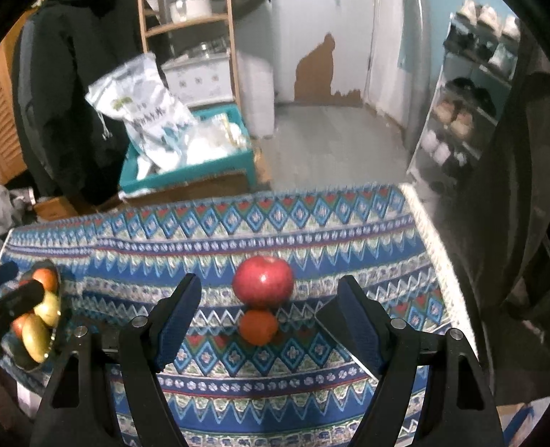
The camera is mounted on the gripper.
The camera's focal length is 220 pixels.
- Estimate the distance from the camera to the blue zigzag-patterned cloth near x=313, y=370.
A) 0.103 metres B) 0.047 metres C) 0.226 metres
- C
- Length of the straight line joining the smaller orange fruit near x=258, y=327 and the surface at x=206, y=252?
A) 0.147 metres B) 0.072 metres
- A
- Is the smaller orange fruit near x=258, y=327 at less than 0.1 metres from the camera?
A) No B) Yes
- A
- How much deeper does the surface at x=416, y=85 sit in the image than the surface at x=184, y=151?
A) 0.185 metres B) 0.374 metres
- B
